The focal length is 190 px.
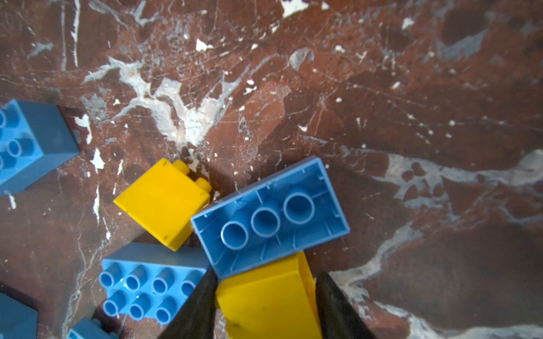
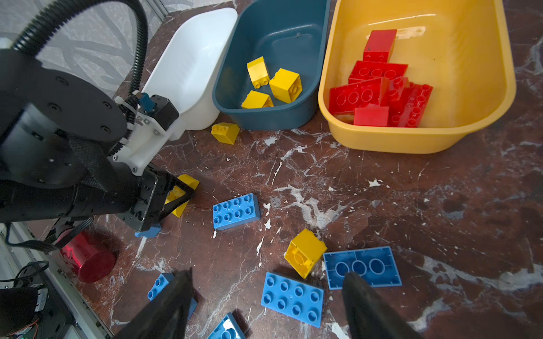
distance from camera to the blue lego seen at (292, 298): 7.9 inches
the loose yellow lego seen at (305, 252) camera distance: 8.1 inches
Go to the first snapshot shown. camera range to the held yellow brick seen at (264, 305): 3.1 inches
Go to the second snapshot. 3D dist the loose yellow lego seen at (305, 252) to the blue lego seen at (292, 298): 1.8 inches
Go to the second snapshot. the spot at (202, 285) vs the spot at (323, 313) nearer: the spot at (323, 313)
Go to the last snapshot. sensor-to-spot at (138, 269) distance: 12.1 inches
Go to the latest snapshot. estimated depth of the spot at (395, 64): 9.8 inches
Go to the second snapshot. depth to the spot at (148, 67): 21.7 inches
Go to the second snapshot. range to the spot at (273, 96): 13.3 inches
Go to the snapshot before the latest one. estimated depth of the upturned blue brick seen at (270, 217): 3.5 inches
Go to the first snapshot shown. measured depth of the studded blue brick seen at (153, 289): 3.9 inches
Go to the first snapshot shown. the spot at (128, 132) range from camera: 4.6 inches
